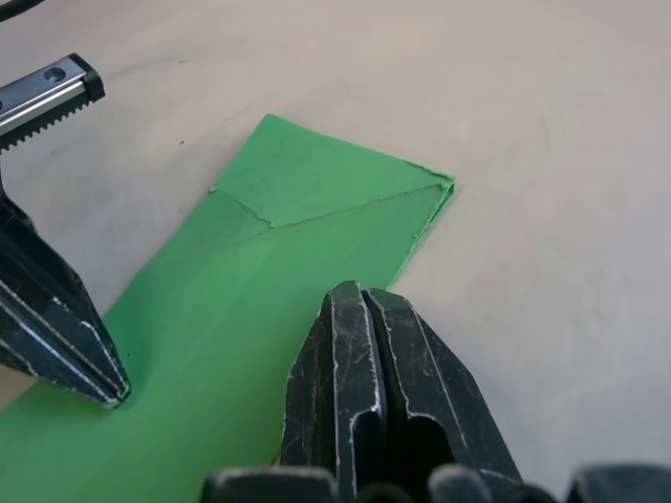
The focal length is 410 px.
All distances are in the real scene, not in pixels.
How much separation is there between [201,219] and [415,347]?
0.297 feet

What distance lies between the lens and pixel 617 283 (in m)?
0.097

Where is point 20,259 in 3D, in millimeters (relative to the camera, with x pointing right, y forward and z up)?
(-75, 96, -3)

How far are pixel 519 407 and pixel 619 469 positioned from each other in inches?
1.71

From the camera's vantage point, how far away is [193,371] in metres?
0.104

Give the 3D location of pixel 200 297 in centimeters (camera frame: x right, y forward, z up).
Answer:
(-3.8, 11.6, -1.4)

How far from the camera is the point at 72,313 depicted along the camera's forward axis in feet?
0.321

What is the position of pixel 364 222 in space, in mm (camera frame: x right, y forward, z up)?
(8, 119, 7)

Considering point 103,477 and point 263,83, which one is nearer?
point 103,477

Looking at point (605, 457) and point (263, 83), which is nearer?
point (605, 457)

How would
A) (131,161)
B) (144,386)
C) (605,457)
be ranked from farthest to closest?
(131,161) → (144,386) → (605,457)

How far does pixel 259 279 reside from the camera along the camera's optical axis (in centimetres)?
11.5

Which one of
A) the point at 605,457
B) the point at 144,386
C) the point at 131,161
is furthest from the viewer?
the point at 131,161

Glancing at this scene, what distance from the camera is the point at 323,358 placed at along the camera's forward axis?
6.7cm

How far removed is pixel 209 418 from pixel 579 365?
0.085 meters

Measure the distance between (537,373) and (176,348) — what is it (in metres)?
0.089

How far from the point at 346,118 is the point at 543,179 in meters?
0.068

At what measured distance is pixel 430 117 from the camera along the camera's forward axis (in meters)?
0.137

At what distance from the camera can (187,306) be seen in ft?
0.378

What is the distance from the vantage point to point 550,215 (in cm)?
11.0

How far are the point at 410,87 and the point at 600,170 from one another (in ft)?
0.224

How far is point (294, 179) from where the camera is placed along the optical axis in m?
0.134

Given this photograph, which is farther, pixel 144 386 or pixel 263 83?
pixel 263 83
